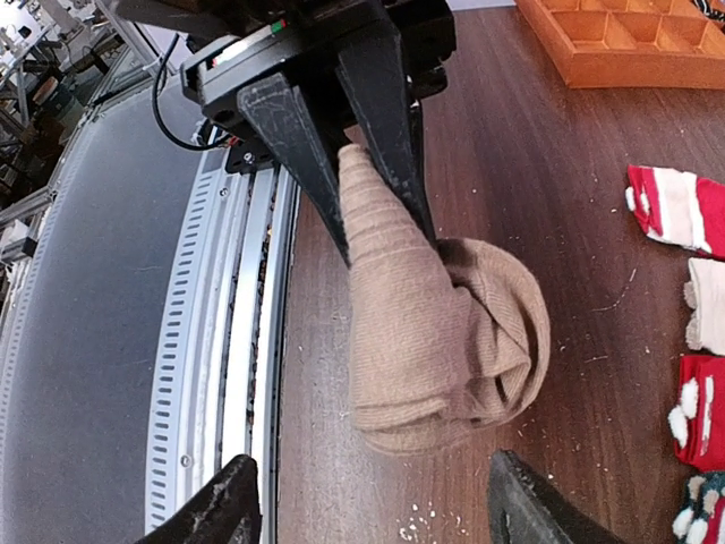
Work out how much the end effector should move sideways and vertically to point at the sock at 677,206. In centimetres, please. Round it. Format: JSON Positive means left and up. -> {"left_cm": -26, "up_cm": 4}
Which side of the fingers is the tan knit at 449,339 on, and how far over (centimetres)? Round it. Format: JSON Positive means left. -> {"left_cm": -2}
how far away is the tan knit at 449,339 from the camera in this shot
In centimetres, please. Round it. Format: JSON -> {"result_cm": 11}
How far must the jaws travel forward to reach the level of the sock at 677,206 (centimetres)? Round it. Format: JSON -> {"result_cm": 19}
